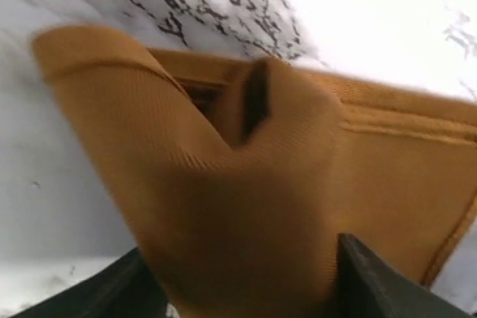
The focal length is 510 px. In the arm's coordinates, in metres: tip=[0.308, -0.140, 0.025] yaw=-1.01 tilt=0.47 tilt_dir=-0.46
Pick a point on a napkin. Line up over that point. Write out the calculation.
Napkin: at (237, 166)
Going straight down, the gripper lands at: (252, 246)
Gap right in the image ≈ -0.009 m
Gap up in the image ≈ 0.044 m
Image right, in the arm's axes = (cos(yaw), sin(yaw)) = (cos(-1.01), sin(-1.01)) = (0.532, -0.847)
Image up, in the arm's axes = (-sin(yaw), cos(yaw)) = (0.847, 0.532)
Move = gap right × image right + gap up × image up = -0.009 × (0.532, -0.847) + 0.044 × (0.847, 0.532) = (0.032, 0.031) m
New position = tip + move = (0.308, -0.140) + (0.032, 0.031) = (0.340, -0.109) m
Distance to move = √(0.032² + 0.031²) = 0.045 m
Lined up already (within 0.02 m)? 0.045 ≥ 0.02, so no
